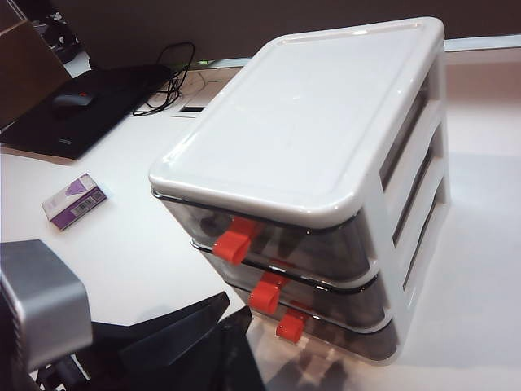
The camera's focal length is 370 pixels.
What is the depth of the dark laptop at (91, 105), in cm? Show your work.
Actual span ≈ 30.6 cm
Opposite edges: (29, 152), (147, 64)
Span in the image = √((147 − 29)² + (152 − 64)²) = 147 px
Distance from the camera = focal length × actual span / span in the image = 370 × 30.6 / 147 = 77.0 cm
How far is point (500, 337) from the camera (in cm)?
24.0
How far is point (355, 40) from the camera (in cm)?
25.0
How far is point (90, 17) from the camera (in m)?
0.809
